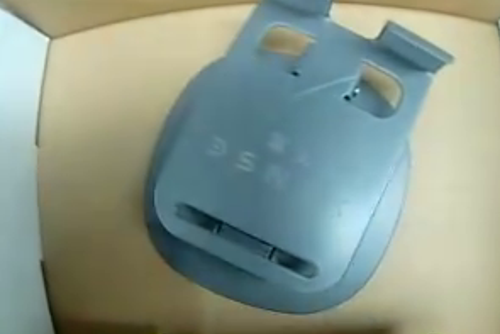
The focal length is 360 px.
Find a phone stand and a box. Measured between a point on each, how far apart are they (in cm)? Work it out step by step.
Phone stand: at (278, 199), depth ≈ 9.8 cm
Box: at (12, 207), depth ≈ 9.7 cm
Gap across the image ≈ 9.6 cm
Depth gap = 9.8 − 9.7 = 0.1 cm
Total distance = √(gap across the image² + depth gap²) = √(9.6² + 0.1²) = 9.6 cm
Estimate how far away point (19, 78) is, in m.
0.093
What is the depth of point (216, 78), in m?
0.096
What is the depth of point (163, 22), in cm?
11.2
